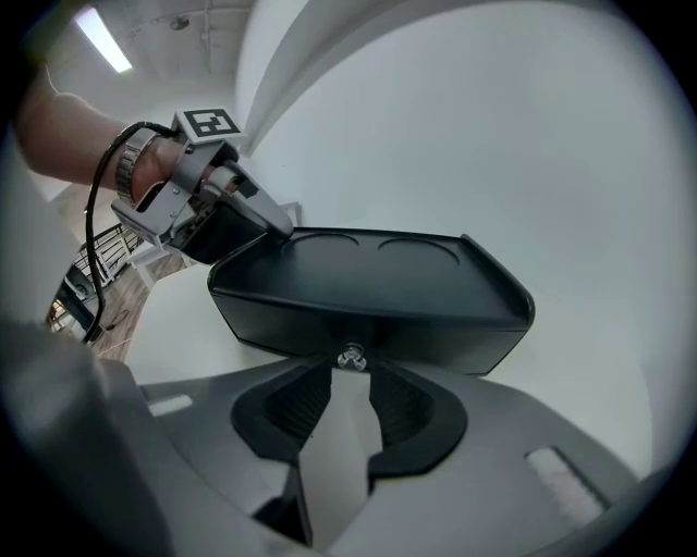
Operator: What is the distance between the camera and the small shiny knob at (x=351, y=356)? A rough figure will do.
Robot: 0.10 meters, roughly.
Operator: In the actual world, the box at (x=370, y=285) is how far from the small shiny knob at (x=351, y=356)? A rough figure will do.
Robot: Best guess: 0.05 meters.
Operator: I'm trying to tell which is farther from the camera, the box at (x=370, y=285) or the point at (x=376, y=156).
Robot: That would be the point at (x=376, y=156).
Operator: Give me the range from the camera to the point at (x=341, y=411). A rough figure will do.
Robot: That's 0.10 meters.
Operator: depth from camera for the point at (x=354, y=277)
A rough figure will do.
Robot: The camera is 0.12 meters from the point at (x=354, y=277).
